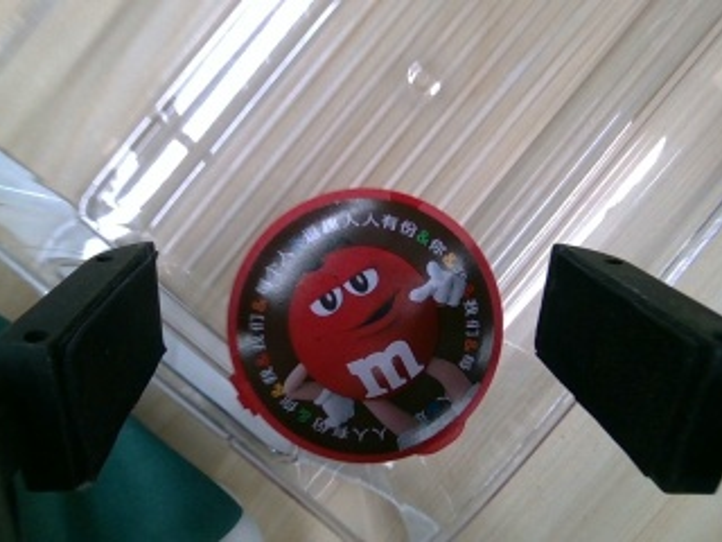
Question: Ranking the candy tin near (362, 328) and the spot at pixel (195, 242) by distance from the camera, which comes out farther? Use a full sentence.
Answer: Out of the candy tin near (362, 328) and the spot at pixel (195, 242), the one further from the camera is the spot at pixel (195, 242).

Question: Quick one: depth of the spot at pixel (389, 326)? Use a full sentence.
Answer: The range from the camera to the spot at pixel (389, 326) is 96 mm.

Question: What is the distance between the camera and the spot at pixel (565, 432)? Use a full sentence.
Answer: The camera is separated from the spot at pixel (565, 432) by 202 mm.

